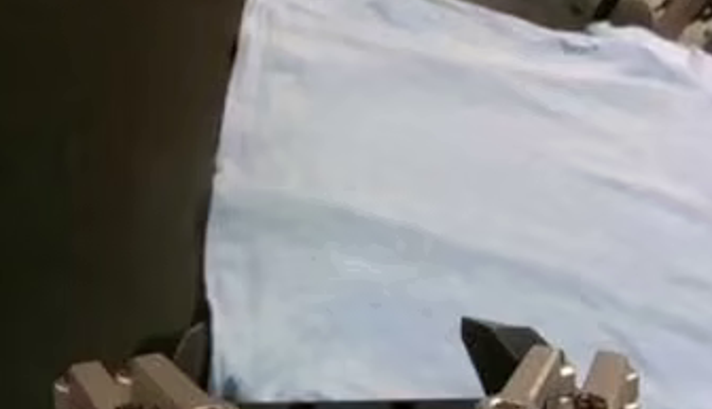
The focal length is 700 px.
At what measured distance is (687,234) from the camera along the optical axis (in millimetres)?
441

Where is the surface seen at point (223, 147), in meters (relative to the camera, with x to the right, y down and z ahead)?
(-0.068, -0.030, 0.354)

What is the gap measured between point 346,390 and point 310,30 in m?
0.28

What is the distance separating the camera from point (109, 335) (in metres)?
0.25

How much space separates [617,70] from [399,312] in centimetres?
37.7

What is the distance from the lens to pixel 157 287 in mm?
278

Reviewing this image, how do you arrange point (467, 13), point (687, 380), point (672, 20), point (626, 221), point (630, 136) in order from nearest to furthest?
point (687, 380) < point (626, 221) < point (630, 136) < point (467, 13) < point (672, 20)

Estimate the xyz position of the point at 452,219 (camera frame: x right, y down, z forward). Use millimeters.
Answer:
(50, 7, 373)

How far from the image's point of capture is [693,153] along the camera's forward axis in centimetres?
52.6

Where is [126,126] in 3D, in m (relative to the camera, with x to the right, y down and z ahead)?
(-0.115, -0.039, 0.340)

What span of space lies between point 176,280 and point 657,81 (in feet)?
1.56

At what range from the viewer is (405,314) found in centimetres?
31.2

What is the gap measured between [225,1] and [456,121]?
17.6cm

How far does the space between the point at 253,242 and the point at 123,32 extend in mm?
171

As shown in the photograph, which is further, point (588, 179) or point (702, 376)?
point (588, 179)

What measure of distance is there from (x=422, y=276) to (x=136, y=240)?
0.436 feet

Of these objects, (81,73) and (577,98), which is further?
(577,98)

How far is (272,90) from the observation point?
0.41 m

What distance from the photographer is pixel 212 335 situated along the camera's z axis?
269mm

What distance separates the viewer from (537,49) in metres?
0.57

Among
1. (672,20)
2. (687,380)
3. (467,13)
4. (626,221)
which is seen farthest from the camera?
(672,20)

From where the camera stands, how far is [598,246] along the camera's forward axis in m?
0.40

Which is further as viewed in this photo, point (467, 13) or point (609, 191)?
point (467, 13)
